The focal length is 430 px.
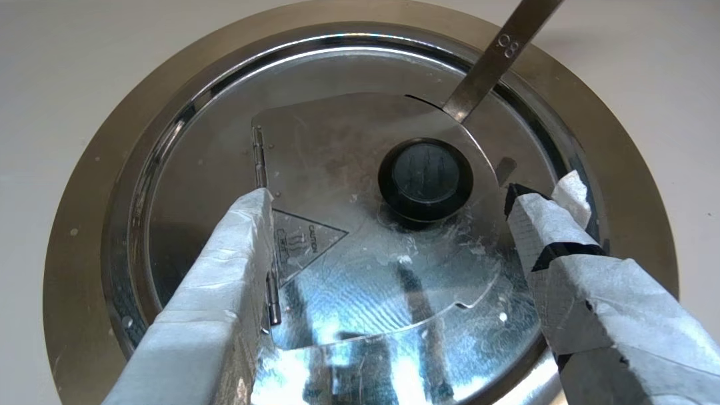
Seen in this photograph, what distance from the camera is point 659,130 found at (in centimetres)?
22.7

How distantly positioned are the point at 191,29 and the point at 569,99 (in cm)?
23.4

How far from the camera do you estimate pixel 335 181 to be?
0.218m

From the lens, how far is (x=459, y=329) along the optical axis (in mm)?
184

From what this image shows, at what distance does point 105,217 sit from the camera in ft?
0.675

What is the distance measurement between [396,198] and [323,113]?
76 millimetres

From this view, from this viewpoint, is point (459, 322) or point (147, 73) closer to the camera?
point (459, 322)

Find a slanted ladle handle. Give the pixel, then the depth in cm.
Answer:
[503, 50], 20.2 cm

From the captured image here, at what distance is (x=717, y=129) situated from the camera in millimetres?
225

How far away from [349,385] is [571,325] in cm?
11.2

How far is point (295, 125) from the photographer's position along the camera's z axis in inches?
9.25

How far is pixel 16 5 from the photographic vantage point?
0.899 feet

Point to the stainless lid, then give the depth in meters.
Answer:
(343, 276), 0.196 meters

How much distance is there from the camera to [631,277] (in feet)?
0.275

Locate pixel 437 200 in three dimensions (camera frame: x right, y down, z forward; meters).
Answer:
(0.034, -0.001, 0.190)

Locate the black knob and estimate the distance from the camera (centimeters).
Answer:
[427, 176], 19.5 centimeters

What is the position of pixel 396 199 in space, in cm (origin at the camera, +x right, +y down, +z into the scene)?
(1.6, -0.1, 19.3)

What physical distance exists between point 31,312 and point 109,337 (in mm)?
44

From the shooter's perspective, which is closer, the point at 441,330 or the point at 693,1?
the point at 441,330

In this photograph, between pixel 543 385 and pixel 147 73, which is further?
pixel 147 73
